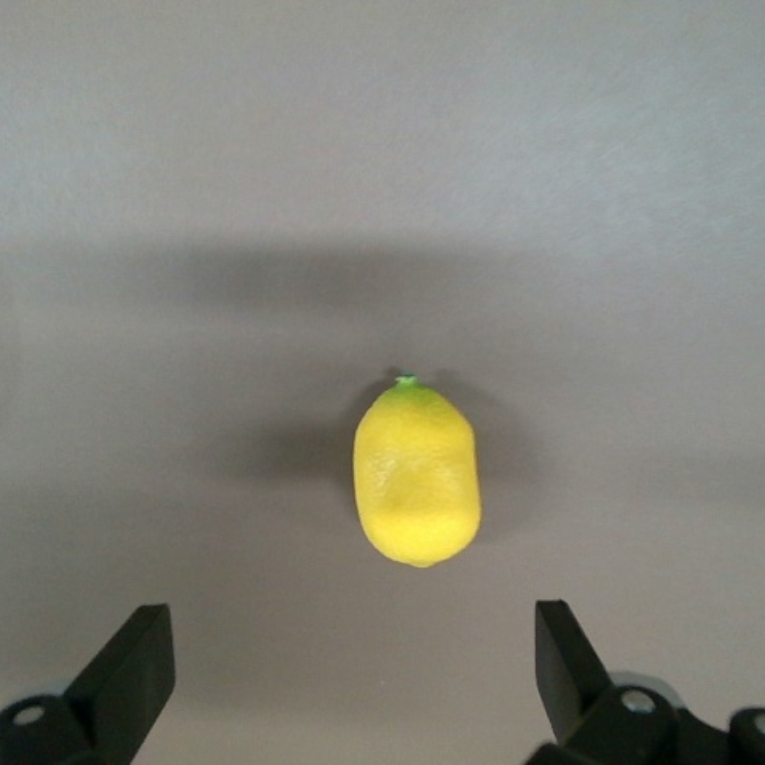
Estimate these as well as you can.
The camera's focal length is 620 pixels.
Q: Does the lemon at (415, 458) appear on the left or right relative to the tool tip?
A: Right.
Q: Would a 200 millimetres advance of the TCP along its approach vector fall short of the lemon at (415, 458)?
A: No.
